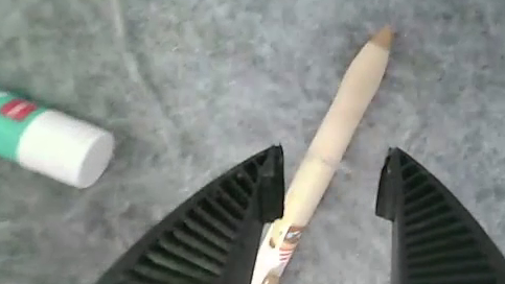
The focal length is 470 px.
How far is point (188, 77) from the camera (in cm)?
16.1
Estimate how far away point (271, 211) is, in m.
0.123
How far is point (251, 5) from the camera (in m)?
0.156
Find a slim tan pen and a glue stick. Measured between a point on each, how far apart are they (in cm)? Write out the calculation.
Slim tan pen: pixel (362, 78), depth ≈ 15.3 cm
Glue stick: pixel (58, 146), depth ≈ 15.7 cm
Difference across the image ≈ 10.3 cm
Depth difference = 15.7 − 15.3 = 0.4 cm
Straight-line distance = √(difference across the image² + depth difference²) = √(10.3² + 0.4²) = 10.3 cm
